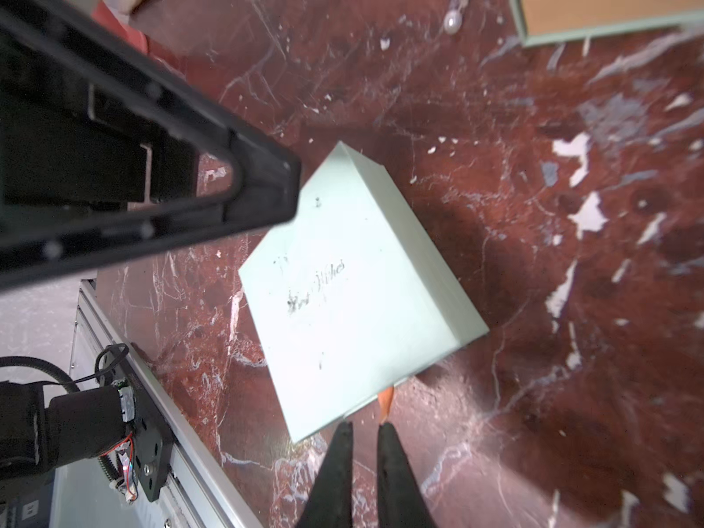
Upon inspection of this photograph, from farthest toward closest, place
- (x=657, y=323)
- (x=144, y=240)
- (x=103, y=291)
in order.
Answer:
(x=103, y=291) > (x=657, y=323) > (x=144, y=240)

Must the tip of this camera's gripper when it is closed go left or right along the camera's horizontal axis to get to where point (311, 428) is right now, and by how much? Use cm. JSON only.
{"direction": "left", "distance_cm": 2.1}

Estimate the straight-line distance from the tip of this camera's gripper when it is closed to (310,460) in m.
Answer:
0.104

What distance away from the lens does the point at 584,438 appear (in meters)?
0.098

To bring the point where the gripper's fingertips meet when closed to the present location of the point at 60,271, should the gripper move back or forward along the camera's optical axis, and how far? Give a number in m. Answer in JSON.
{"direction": "back", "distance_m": 0.038}

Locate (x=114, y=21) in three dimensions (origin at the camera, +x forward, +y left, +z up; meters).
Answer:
(0.346, 0.269, 0.257)

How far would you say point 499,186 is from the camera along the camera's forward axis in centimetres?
11.9

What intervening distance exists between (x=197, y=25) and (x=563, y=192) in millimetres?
356

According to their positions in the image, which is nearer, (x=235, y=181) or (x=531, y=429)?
(x=235, y=181)

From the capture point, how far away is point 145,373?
1.117 feet

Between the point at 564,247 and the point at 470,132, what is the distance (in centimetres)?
5.8

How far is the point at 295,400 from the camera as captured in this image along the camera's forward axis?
0.134 metres

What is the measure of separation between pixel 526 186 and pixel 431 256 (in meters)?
0.044

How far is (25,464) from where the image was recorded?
0.261 metres

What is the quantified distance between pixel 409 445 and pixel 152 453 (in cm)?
28.3

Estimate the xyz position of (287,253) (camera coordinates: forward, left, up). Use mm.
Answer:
(144, 31, 5)

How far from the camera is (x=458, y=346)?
93 millimetres

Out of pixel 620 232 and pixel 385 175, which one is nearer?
pixel 620 232

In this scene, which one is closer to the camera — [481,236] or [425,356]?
[425,356]

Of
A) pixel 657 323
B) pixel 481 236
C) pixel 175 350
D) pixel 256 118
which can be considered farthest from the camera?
pixel 175 350

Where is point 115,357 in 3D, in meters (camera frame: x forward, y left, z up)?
(0.377, 0.293, -0.107)

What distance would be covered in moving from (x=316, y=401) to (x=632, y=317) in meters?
0.117

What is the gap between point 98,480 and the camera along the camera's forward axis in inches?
16.73

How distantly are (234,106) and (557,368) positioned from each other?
0.890 ft

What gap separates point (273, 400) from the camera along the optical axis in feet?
0.659

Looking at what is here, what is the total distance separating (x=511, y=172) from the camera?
117 millimetres

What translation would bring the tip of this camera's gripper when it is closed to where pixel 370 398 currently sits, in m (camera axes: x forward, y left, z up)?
(0.016, -0.003, 0.004)
